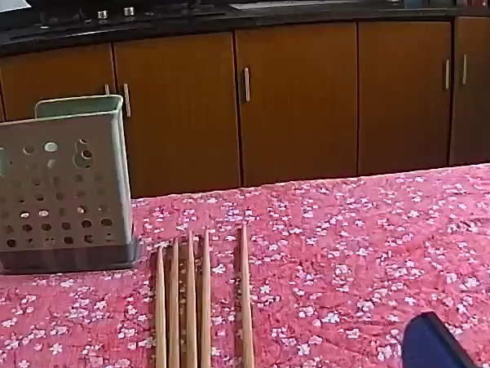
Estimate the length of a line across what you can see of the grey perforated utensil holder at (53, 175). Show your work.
Real size ~ 15.5 cm
Opposite edges: (42, 101), (59, 271)
Size in pixels = sqrt((59 - 42)**2 + (271 - 101)**2) = 171 px
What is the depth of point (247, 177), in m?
1.687
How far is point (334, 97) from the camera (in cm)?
161.2
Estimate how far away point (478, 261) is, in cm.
39.2
